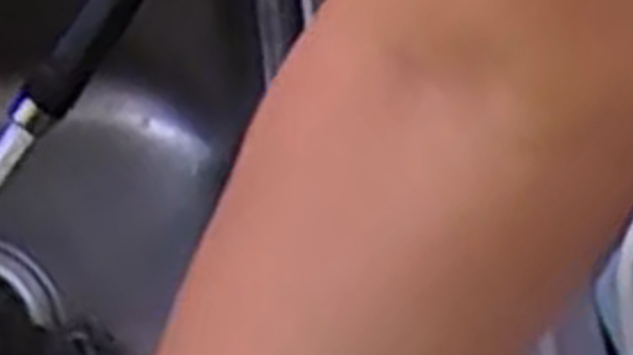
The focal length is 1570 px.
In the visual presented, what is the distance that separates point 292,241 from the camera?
0.369 metres

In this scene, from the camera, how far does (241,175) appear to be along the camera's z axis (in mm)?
388

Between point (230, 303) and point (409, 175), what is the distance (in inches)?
2.19

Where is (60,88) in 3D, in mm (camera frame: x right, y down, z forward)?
(-114, -40, 695)

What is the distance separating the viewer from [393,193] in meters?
0.361

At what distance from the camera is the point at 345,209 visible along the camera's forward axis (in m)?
0.363

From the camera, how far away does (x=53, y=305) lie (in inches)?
29.38

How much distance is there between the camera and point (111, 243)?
779mm

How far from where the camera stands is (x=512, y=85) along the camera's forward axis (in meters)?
0.349

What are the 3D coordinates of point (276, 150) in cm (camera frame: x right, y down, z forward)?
(-1.0, -0.7, 37.4)

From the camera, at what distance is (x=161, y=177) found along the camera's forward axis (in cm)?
79.3

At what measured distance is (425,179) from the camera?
1.177 ft

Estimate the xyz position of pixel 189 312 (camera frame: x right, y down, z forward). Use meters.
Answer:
(-0.031, 0.033, 0.387)
